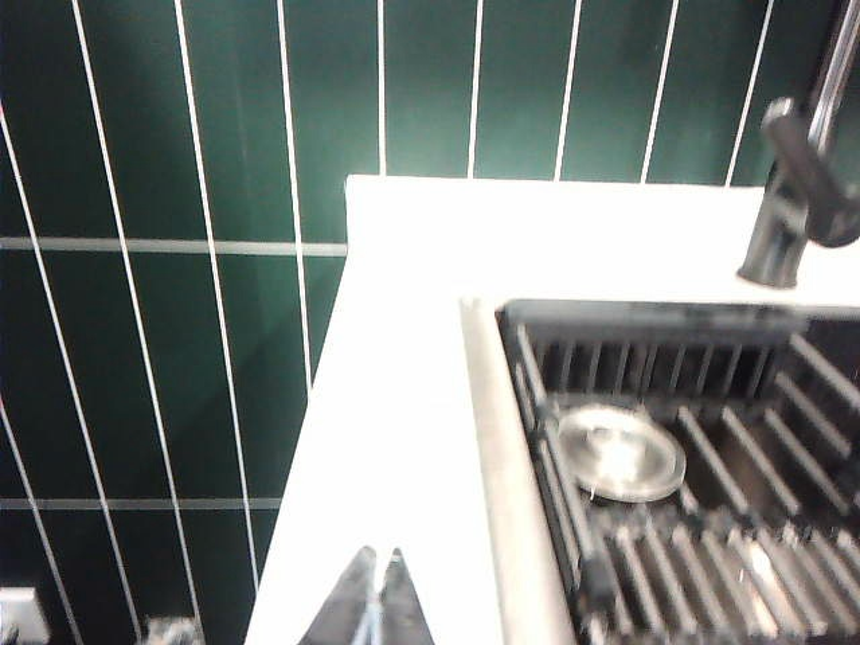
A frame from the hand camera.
1. If the wrist turned the camera away from the drain rack at (x=747, y=556), would it be turning right or left?
left
2. Would lifting the drain rack at (x=747, y=556) straight up in the picture leave it on the right side of the image?
yes
